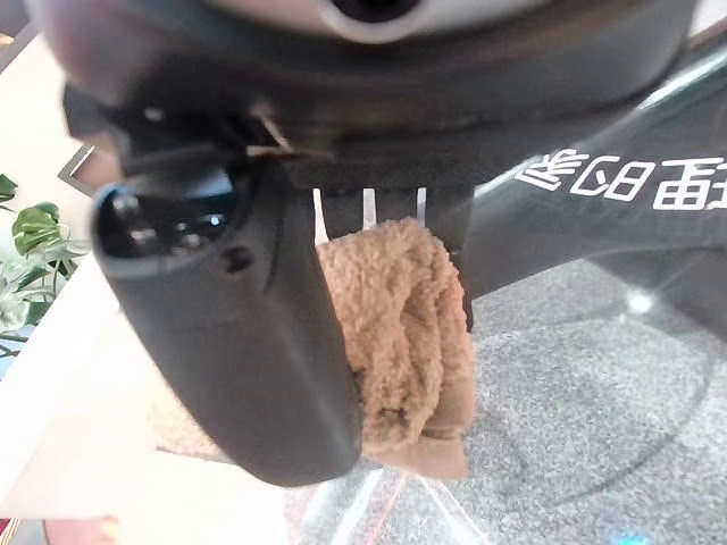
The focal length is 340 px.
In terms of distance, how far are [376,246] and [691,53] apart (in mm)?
174

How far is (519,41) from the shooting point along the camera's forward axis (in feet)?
0.129

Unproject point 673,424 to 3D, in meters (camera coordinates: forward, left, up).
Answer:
(0.336, -0.308, -0.138)

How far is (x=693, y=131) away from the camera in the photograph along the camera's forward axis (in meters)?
0.137

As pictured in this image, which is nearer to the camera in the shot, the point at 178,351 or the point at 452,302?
the point at 178,351

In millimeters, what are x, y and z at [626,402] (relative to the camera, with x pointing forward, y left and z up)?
(368, -285, -127)

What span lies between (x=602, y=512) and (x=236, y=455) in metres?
0.419

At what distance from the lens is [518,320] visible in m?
0.487

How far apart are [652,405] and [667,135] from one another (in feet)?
1.088

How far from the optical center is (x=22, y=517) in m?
0.165

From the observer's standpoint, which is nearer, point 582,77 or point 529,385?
point 582,77

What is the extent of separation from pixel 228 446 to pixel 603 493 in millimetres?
423

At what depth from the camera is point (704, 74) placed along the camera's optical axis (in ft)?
0.459

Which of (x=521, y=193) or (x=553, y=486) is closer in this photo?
(x=521, y=193)

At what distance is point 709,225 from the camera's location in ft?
0.414

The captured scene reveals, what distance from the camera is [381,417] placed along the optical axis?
0.287 feet

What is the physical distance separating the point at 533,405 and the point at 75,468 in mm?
439

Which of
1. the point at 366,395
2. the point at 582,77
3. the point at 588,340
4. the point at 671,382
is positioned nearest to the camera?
the point at 582,77

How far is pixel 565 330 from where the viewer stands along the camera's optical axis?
44.2cm

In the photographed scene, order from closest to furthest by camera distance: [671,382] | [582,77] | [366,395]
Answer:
[582,77], [366,395], [671,382]

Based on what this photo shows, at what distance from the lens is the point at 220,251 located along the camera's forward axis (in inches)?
1.80

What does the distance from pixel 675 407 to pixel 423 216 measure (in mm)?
408

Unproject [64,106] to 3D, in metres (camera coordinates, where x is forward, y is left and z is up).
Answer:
(0.047, 0.041, 0.025)
